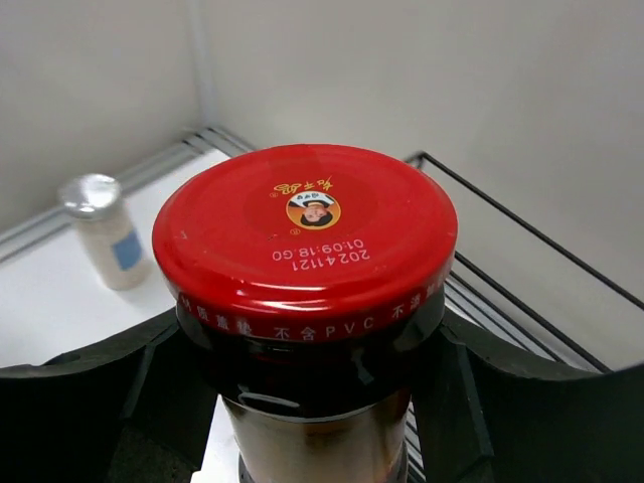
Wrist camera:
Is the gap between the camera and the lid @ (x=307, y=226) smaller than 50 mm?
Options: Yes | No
No
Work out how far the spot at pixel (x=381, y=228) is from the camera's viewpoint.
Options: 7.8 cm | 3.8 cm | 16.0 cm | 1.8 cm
7.8 cm
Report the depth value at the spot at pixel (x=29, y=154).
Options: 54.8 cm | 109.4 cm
54.8 cm
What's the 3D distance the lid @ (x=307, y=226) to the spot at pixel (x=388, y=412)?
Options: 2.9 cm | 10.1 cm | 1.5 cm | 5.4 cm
5.4 cm
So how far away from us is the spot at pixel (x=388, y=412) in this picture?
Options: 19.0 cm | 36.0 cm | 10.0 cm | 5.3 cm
10.0 cm
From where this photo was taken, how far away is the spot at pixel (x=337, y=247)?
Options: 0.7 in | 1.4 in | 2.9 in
2.9 in
